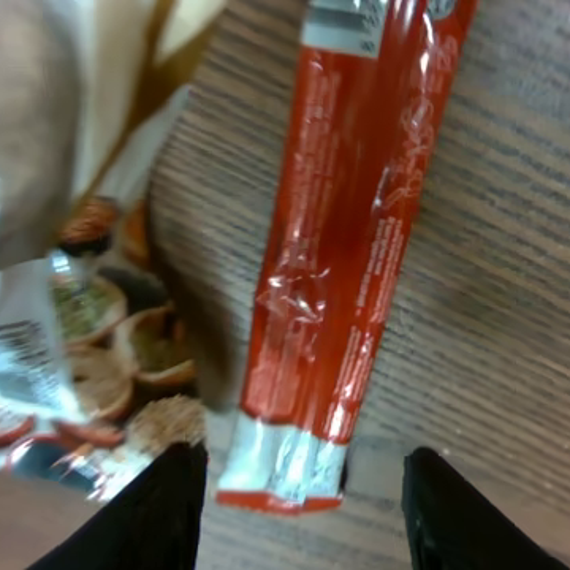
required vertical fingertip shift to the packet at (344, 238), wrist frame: 3.6 centimeters up
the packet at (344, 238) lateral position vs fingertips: 0.7 centimeters to the right
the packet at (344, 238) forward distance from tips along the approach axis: 2.6 centimeters
